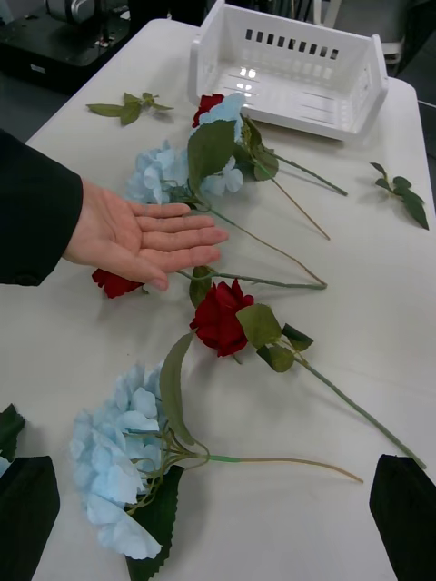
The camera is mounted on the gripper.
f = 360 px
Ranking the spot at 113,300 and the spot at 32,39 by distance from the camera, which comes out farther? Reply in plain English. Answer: I'd go with the spot at 32,39.
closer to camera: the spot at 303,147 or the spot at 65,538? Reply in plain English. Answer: The spot at 65,538, I think.
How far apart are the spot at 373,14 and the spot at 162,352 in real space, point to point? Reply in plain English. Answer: ~2170 millimeters
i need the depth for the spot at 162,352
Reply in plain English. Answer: Around 427 millimeters.
